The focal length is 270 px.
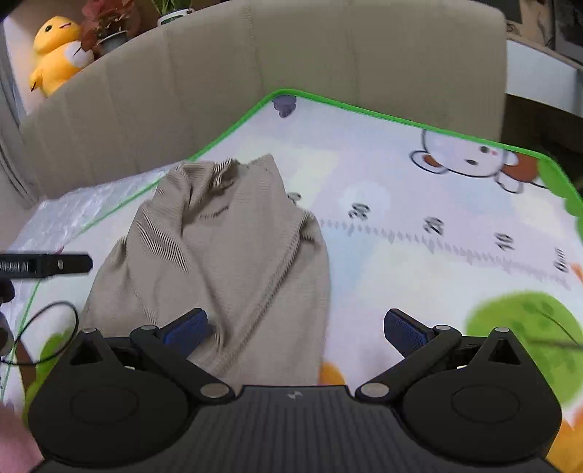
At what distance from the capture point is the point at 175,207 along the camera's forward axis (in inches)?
12.38

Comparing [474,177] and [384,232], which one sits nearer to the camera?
[384,232]

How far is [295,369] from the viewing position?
196mm

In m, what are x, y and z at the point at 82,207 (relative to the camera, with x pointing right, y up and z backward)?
(-0.571, 0.102, -0.547)

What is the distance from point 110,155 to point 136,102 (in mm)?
185

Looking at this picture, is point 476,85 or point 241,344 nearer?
point 241,344

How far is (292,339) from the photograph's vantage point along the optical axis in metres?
0.219

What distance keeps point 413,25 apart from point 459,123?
0.232 metres

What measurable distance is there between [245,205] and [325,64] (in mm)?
339

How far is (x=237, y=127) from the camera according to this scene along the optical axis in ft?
1.653

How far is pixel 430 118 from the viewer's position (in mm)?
471

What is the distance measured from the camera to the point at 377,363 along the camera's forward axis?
210 mm

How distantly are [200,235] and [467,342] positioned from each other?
284mm

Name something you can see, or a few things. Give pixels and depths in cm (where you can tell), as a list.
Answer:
- mat (418, 218): 32.8 cm
- yellow plush toy (54, 54)
- black cable (77, 320)

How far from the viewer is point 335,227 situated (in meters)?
0.337

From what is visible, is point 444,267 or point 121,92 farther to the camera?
point 121,92

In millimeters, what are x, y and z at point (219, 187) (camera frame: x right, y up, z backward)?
(-113, 84, -374)

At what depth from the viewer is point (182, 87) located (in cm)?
47.5
